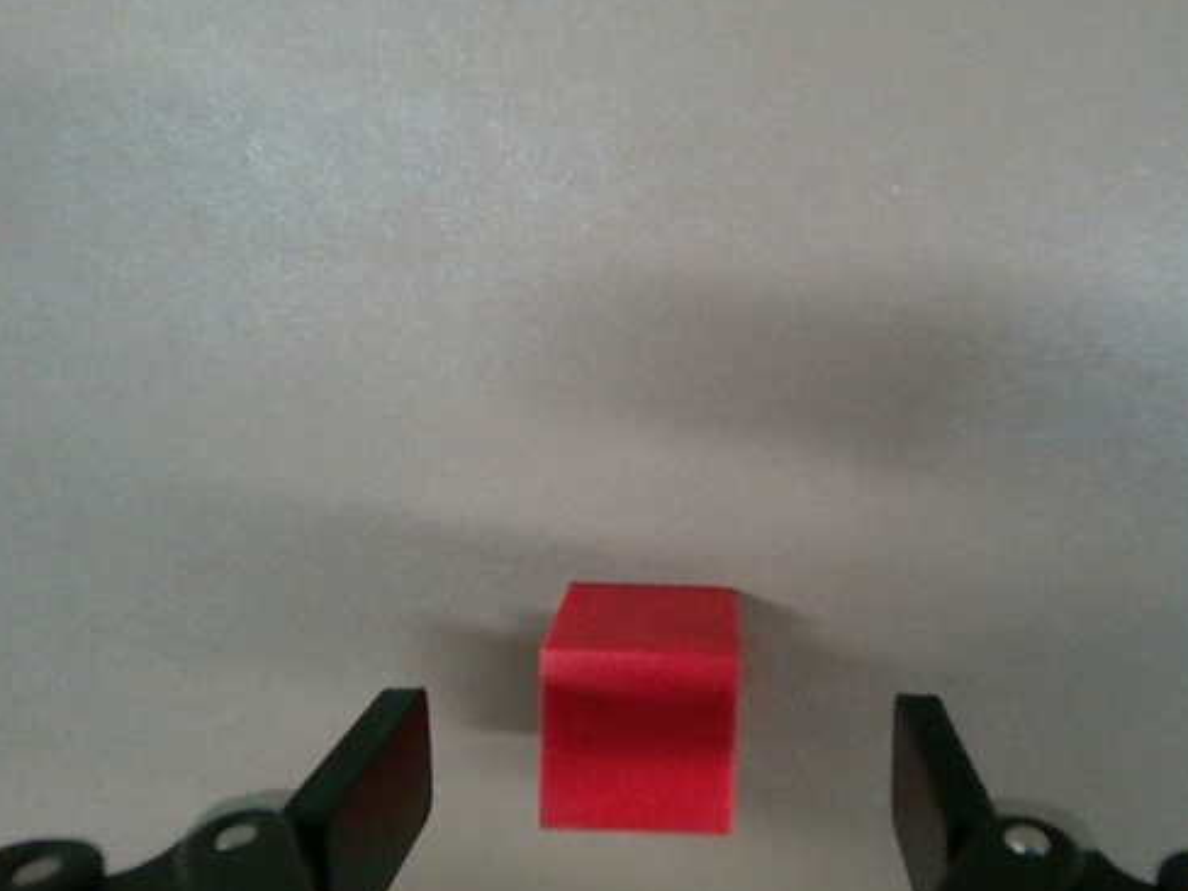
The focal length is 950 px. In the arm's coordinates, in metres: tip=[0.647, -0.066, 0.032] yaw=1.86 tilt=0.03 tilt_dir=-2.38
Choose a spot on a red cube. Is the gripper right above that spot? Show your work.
Red cube: at (641, 707)
Spot straight below the gripper: (661, 766)
Gap right in the image ≈ -0.002 m
Gap up in the image ≈ 0.014 m
Image right, in the arm's axes = (cos(yaw), sin(yaw)) = (cos(1.86), sin(1.86)) = (-0.285, 0.958)
Image up, in the arm's axes = (-sin(yaw), cos(yaw)) = (-0.958, -0.285)
Move = gap right × image right + gap up × image up = -0.002 × (-0.285, 0.958) + 0.014 × (-0.958, -0.285) = (-0.013, -0.006) m
Target = tip + move = (0.647, -0.066) + (-0.013, -0.006) = (0.634, -0.072) m
Length of the move = √((-0.013)² + (-0.006)²) = 0.014 m
Lined up (within 0.02 m)? 0.014 < 0.02, so yes
